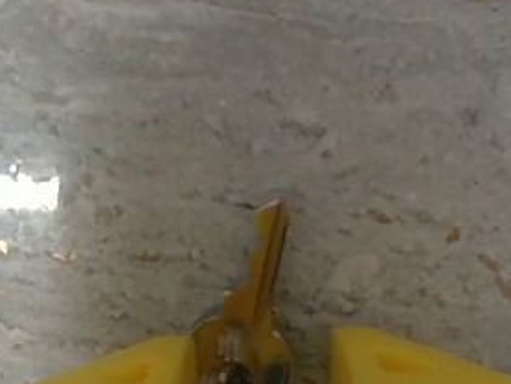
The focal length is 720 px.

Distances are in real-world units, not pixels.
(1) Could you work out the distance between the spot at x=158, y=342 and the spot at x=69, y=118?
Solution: About 2.9 centimetres.
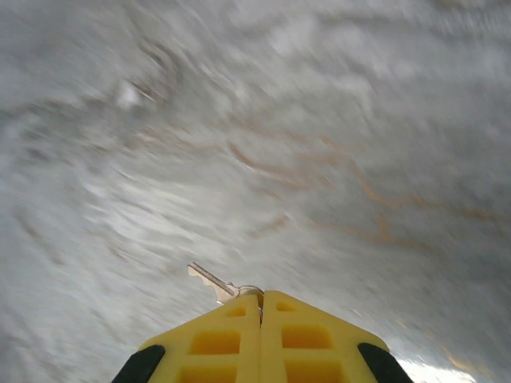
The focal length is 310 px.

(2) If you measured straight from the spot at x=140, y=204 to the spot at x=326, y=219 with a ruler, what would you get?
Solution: About 13.2 centimetres.
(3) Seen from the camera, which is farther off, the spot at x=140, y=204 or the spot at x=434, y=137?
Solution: The spot at x=140, y=204.
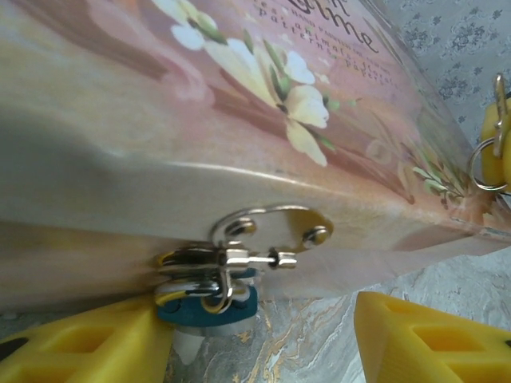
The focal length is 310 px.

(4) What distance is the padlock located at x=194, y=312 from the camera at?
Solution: About 7.6 centimetres.
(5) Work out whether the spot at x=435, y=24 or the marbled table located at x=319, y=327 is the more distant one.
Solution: The spot at x=435, y=24.
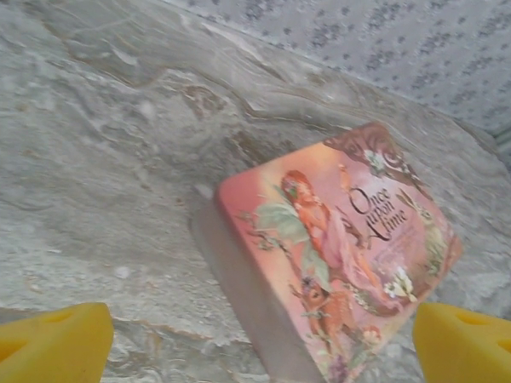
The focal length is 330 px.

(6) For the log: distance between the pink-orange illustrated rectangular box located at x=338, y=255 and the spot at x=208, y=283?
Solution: About 12.1 centimetres.
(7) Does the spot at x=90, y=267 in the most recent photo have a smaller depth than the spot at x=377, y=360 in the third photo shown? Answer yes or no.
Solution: No.
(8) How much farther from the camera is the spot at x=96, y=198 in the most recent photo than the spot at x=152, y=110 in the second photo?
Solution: 8.3 centimetres.
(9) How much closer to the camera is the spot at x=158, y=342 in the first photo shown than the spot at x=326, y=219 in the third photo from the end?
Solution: 4.4 centimetres.
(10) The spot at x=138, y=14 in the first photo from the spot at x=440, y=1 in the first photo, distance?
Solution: About 3.2 centimetres.
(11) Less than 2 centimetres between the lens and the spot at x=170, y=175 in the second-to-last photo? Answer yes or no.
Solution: No.
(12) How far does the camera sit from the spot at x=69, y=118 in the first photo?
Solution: About 8.2 centimetres.
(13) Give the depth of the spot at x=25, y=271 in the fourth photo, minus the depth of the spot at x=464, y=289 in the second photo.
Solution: 13.8 centimetres.
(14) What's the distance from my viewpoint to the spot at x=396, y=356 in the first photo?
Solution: About 8.5 centimetres.
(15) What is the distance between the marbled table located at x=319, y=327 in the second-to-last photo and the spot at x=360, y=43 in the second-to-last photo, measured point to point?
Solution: About 12.4 centimetres.
